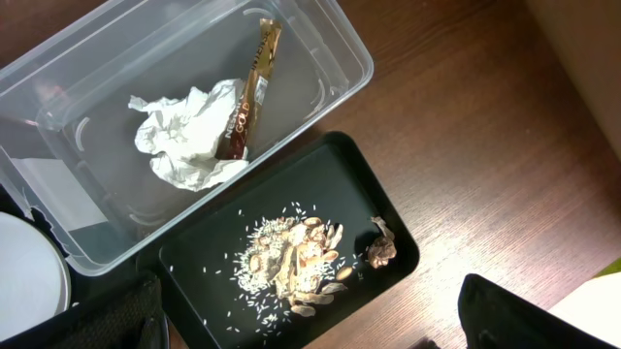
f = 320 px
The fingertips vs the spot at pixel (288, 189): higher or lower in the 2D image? Lower
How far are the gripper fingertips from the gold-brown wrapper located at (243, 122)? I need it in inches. About 10.4 inches
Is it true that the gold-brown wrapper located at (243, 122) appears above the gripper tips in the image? Yes
